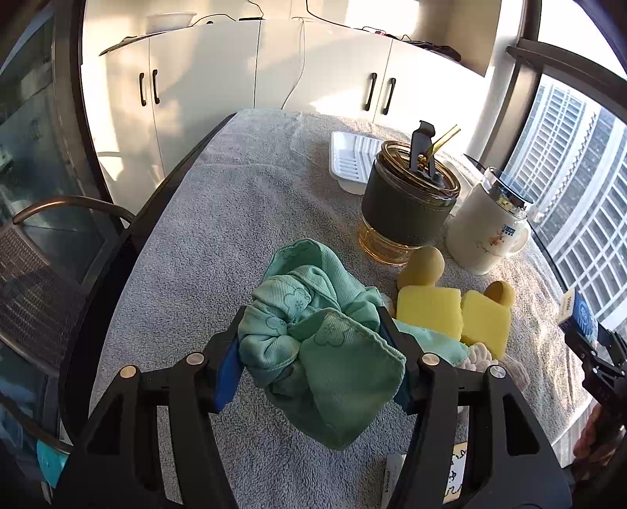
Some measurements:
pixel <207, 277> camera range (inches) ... 8.2
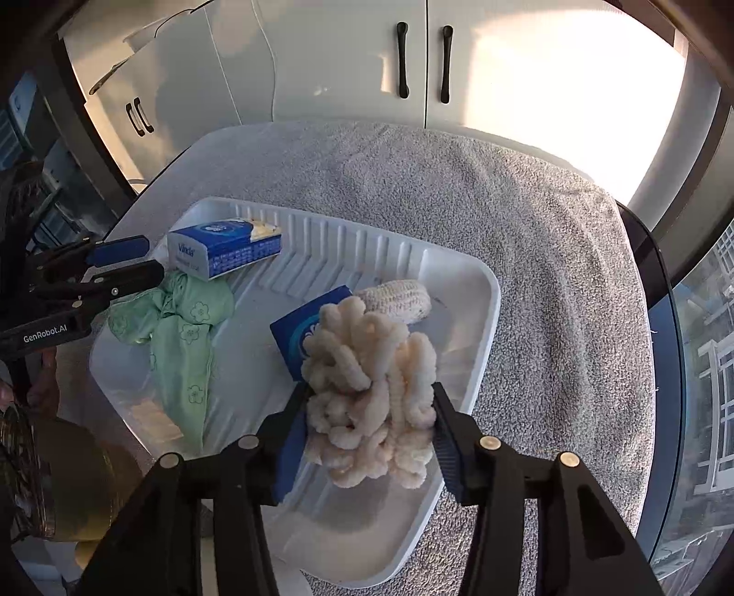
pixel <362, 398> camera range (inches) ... 3.8
